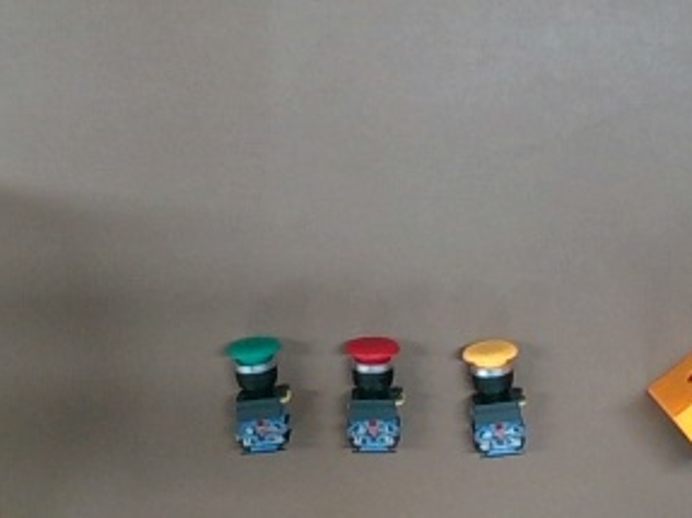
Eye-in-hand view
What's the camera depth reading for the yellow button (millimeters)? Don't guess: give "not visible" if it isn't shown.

655 mm

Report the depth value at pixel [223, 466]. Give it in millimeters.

703 mm

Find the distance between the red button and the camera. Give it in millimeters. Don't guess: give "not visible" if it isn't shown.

661 mm

